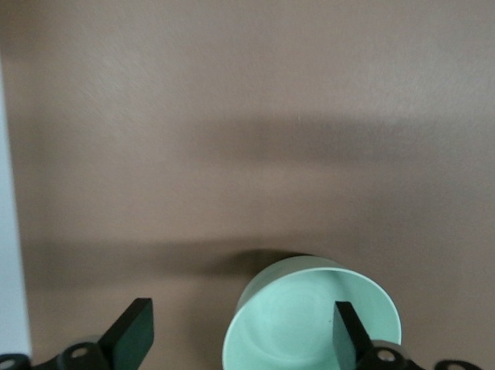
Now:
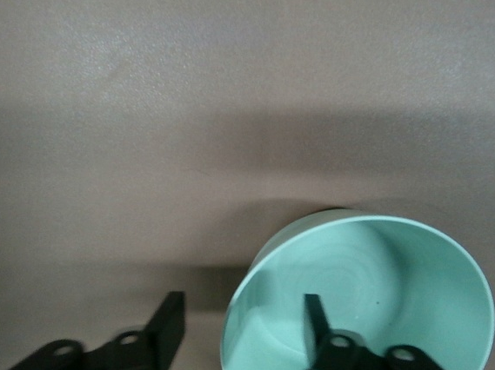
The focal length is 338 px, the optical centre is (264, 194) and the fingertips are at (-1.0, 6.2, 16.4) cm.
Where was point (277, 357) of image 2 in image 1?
[259, 360]
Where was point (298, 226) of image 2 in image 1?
[279, 269]
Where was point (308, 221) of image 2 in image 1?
[286, 265]
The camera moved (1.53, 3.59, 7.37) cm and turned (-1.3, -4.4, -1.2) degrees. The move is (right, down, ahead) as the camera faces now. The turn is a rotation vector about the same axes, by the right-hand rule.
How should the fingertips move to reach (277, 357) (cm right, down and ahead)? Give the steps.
Same point in image 1: (259, 360)
Lens distortion: small
With the camera's turn undone = (259, 360) rotated by (1.3, 4.4, 1.2) degrees = (282, 351)
Parallax in y = 351 − 357 = -6 px, too small to triangulate
Depth ≈ 18.6 cm
Right of the camera = (x − centre x) × depth / focal length = (277 − 264) × 18.6 / 338 = 0.7 cm
Down from the camera = (y − centre y) × depth / focal length = (357 − 194) × 18.6 / 338 = 9.0 cm
Offset = (right, down, depth) − fingertips = (0.7, 9.0, 18.6) − (-1.0, 6.2, 16.4) = (1.7, 2.8, 2.2) cm
Would the fingertips close on that exact spot? no
